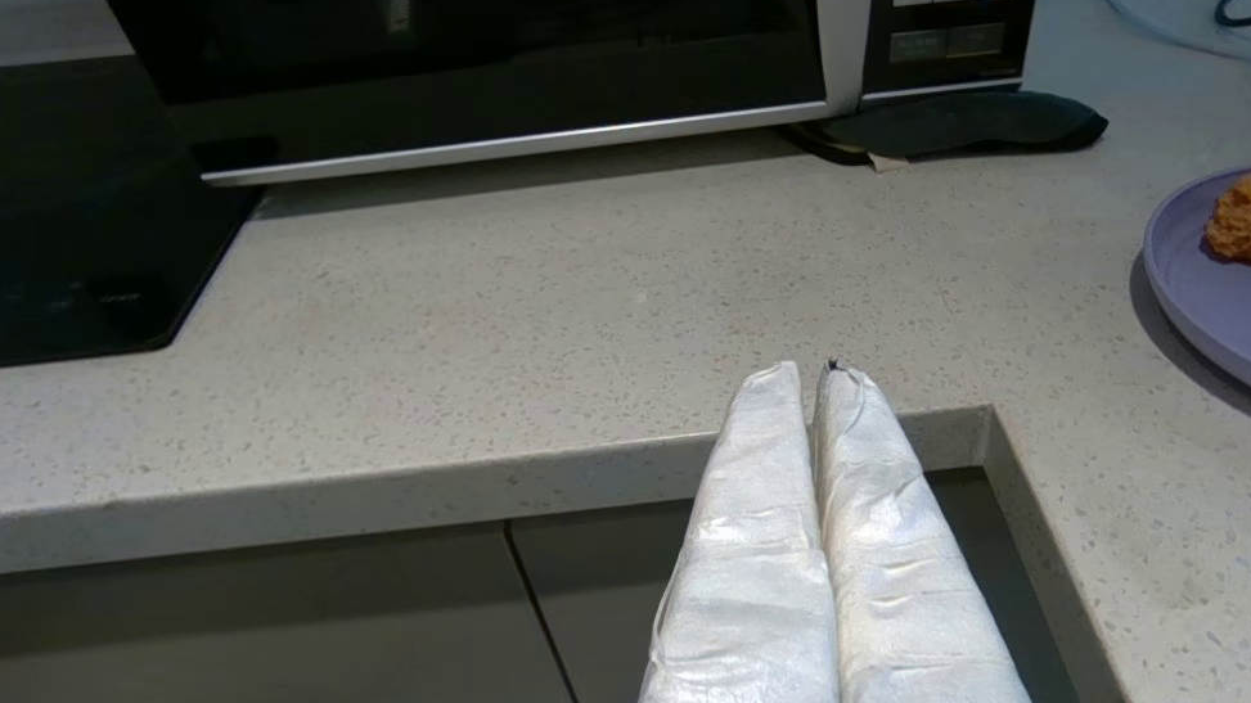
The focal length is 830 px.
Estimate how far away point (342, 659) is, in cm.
43.8
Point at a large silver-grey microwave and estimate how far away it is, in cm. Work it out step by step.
Pixel: (476, 63)
Endpoints: (149, 79), (1020, 79)
Apparent size = 1020 - 149 = 871 px
Actual size ≈ 48.4 cm
Distance = focal length * actual size / apparent size = 830 * 48.4 / 871 = 46.1 cm
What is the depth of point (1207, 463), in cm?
31.9
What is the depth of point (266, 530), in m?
0.353
